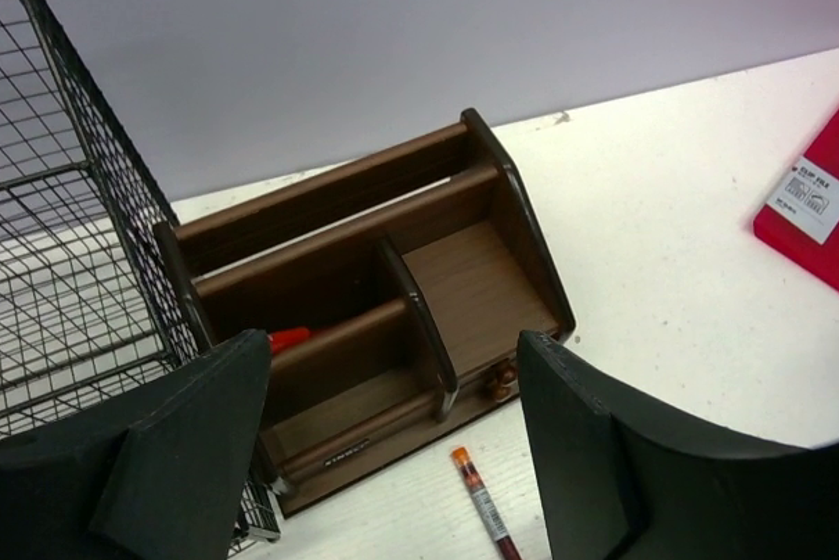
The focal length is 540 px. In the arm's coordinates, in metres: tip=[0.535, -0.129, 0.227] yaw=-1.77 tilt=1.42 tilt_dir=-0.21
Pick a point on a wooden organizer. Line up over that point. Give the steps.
Wooden organizer: at (292, 262)
Going straight down, the gripper lands at: (390, 488)
Gap right in the picture ≈ -0.050 m
Gap up in the picture ≈ 0.084 m
Picture right, in the arm's axes = (cos(yaw), sin(yaw)) = (cos(-1.77), sin(-1.77)) = (-0.198, -0.980)
Picture up, in the arm's axes = (-sin(yaw), cos(yaw)) = (0.980, -0.198)
Move = gap right · picture right + gap up · picture up = -0.050 · (-0.198, -0.980) + 0.084 · (0.980, -0.198) = (0.092, 0.032) m
Goal = tip + move = (0.535, -0.129) + (0.092, 0.032) = (0.627, -0.097) m
Length of the move = √(0.092² + 0.032²) = 0.097 m
Lined up before moving (within 0.02 m)? 0.097 ≥ 0.02, so no
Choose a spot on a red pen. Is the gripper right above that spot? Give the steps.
Red pen: at (478, 490)
Going straight down, the gripper lands at: (390, 488)
Gap right in the picture ≈ 0.056 m
Gap up in the picture ≈ -0.002 m
Picture right, in the arm's axes = (cos(yaw), sin(yaw)) = (cos(-1.77), sin(-1.77)) = (-0.198, -0.980)
Picture up, in the arm's axes = (-sin(yaw), cos(yaw)) = (0.980, -0.198)
Move = gap right · picture right + gap up · picture up = 0.056 · (-0.198, -0.980) + (-0.002) · (0.980, -0.198) = (-0.013, -0.054) m
Goal = tip + move = (0.535, -0.129) + (-0.013, -0.054) = (0.522, -0.183) m
Length of the move = √((-0.013)² + (-0.054)²) = 0.056 m
Lined up (within 0.02 m)? 0.056 ≥ 0.02, so no
